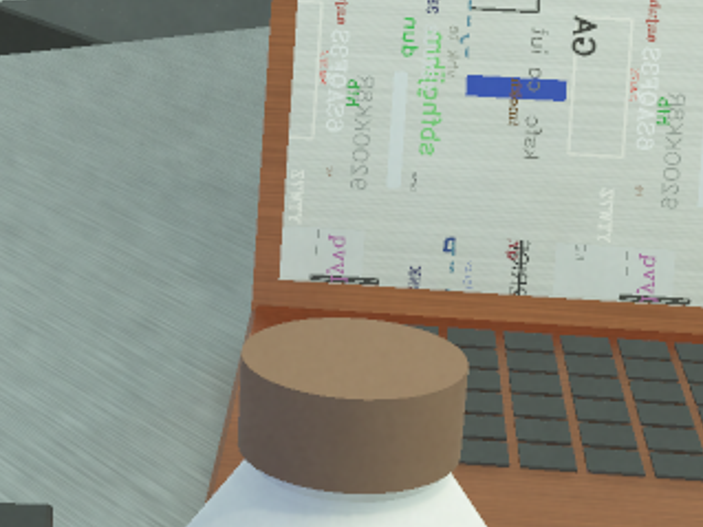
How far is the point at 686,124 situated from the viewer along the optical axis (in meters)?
0.662

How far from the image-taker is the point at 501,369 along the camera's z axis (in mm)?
616

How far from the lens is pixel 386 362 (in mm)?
251

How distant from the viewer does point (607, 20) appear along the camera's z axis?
0.663 metres
